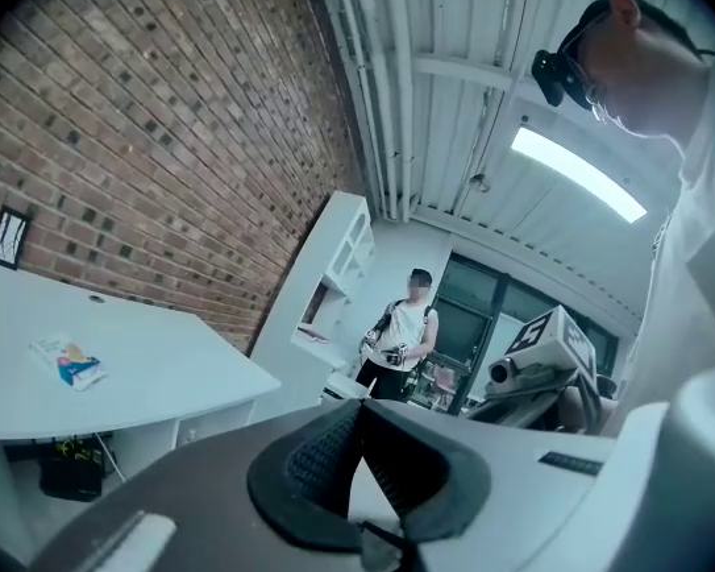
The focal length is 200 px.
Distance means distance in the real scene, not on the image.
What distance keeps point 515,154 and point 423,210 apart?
4.740ft

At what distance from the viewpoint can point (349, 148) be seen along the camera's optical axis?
61.50 inches

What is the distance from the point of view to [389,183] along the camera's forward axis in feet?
6.734

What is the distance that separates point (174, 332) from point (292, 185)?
105.9 centimetres

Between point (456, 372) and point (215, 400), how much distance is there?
9.110 ft

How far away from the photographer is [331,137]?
1297mm

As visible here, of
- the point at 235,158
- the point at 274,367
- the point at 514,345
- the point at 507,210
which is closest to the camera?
the point at 514,345

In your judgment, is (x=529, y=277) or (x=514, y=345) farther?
(x=529, y=277)

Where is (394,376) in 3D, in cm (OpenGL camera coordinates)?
(29.2, -70.9, -145.0)

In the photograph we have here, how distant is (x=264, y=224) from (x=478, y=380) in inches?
119.16

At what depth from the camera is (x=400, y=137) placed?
160.1cm

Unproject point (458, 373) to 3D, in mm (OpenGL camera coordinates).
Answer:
(1392, -1182, -2380)

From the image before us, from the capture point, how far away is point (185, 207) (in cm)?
65.2

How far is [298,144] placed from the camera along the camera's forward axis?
106.5cm

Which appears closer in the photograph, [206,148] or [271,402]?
[206,148]

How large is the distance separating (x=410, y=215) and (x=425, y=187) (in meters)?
0.426

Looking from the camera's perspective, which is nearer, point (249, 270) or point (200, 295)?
point (200, 295)

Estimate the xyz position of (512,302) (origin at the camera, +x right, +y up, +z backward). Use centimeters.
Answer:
(237.6, -21.3, -257.6)

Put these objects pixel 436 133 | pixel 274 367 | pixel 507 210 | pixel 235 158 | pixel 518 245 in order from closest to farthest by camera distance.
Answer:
pixel 235 158
pixel 274 367
pixel 436 133
pixel 507 210
pixel 518 245

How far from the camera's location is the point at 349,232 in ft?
4.738

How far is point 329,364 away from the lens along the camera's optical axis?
116.4 cm

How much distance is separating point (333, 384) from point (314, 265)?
81.5 centimetres

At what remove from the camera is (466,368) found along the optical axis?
2.353 m
